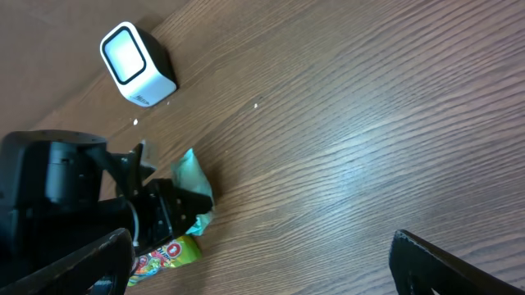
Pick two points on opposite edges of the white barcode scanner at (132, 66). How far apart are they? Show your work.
Real size ≈ 11.0 cm
Edge pixels: (112, 77), (165, 49)
Apparent size = √((165 - 112)² + (77 - 49)²) = 60 px
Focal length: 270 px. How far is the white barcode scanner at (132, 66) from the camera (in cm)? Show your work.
Depth = focal length × real size / apparent size = 270 × 11.0 / 60 = 49.5 cm
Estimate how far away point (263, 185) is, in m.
0.400
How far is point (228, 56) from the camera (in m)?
0.457
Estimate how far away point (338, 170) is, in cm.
35.6
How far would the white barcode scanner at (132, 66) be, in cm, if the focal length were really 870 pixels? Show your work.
Depth = focal length × real size / apparent size = 870 × 11.0 / 60 = 159.5 cm
